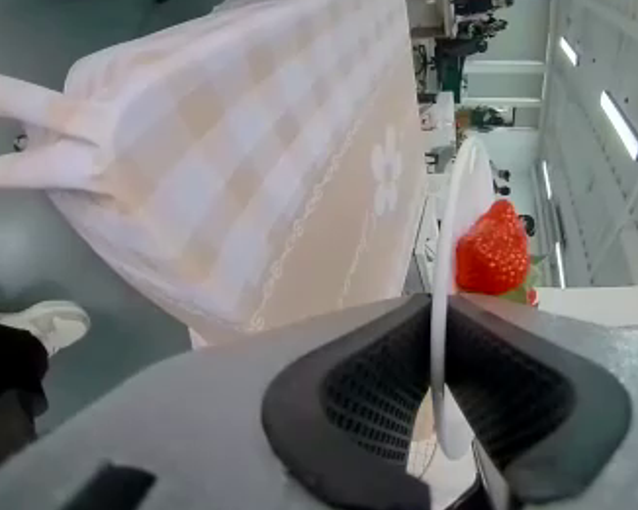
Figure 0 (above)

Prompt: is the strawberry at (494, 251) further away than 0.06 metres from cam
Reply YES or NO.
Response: YES

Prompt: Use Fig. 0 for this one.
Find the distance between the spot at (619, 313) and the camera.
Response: 1.58 metres

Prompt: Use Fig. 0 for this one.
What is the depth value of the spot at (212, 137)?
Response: 0.21 metres

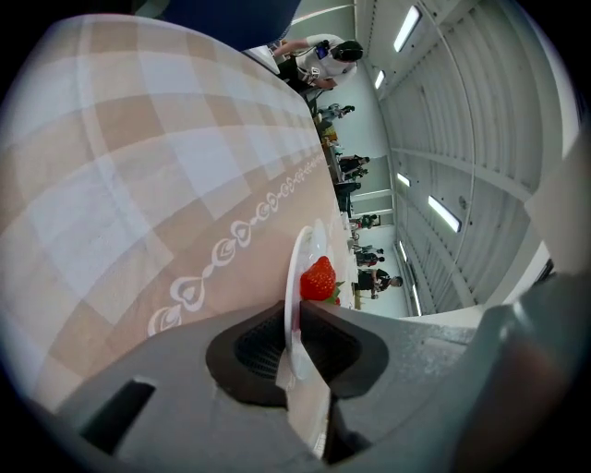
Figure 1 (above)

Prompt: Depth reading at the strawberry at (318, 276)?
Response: 0.12 metres

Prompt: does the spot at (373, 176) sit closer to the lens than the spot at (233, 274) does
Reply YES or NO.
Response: NO

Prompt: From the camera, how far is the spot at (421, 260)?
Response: 3.33 metres

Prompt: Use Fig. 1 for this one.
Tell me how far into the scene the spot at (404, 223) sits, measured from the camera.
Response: 4.20 metres

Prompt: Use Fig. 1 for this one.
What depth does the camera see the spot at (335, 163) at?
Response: 2.65 metres

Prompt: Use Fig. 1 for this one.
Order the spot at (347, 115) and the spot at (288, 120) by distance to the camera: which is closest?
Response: the spot at (288, 120)

